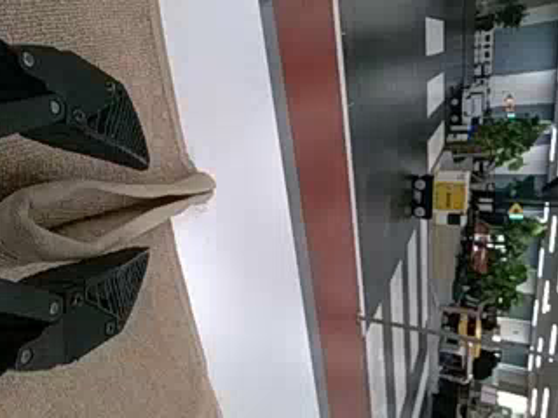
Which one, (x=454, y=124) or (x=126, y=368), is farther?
(x=454, y=124)

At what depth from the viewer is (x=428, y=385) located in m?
7.068

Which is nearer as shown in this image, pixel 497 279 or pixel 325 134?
pixel 325 134

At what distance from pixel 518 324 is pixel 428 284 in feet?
24.259

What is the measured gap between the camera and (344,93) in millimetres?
2885

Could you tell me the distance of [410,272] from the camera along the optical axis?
17.423 ft

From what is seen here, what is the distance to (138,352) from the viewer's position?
27.3 centimetres

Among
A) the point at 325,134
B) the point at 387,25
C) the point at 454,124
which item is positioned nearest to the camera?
the point at 325,134

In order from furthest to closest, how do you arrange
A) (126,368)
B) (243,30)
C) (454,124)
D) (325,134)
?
(454,124)
(325,134)
(243,30)
(126,368)

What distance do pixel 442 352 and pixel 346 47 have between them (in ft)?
23.339

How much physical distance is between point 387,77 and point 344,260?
6.844ft

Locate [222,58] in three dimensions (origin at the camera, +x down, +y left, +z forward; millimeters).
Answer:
(-135, 50, 335)

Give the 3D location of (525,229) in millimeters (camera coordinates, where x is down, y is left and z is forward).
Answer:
(597, -7371, 11192)

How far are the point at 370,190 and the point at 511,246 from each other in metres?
9.483

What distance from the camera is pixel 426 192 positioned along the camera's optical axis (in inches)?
201.67

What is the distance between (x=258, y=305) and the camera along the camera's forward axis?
412 millimetres

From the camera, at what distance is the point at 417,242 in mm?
5633

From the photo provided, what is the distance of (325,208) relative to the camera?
8.827 feet

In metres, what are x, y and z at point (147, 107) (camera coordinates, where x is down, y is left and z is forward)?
(-0.071, 0.092, 0.263)

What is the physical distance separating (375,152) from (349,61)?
101.1 centimetres

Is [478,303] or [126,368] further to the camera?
[478,303]

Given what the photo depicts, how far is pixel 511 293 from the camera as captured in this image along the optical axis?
898.8cm

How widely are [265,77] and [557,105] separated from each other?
1371.6cm
